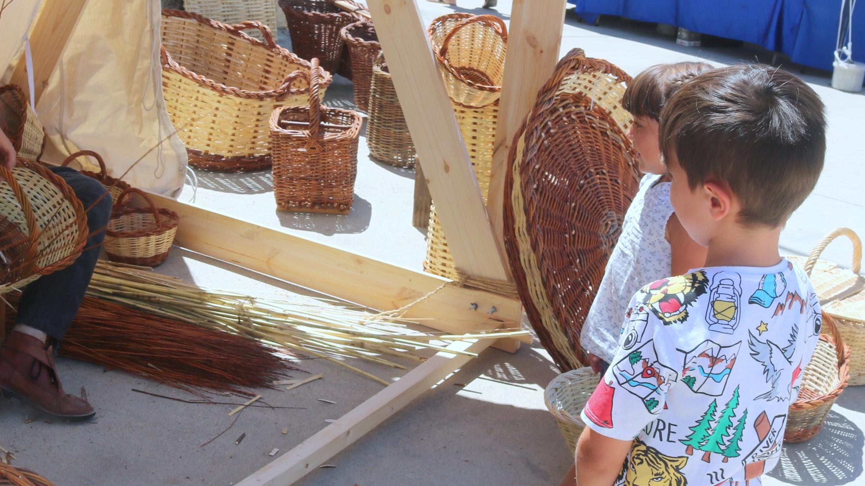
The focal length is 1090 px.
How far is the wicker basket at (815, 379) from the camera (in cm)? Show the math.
Edges: (833, 319), (789, 442)
Real size ≈ 36.5 cm
Size in pixels = √((833 − 789)² + (442 − 319)²) = 131 px
Depth = focal length × real size / size in pixels = 1090 × 36.5 / 131 = 303.7 cm
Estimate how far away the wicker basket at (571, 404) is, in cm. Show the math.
Edges: (597, 374), (570, 452)
Real size ≈ 20.1 cm
Size in pixels = √((597 − 570)² + (452 − 374)²) = 83 px
Depth = focal length × real size / size in pixels = 1090 × 20.1 / 83 = 264.0 cm
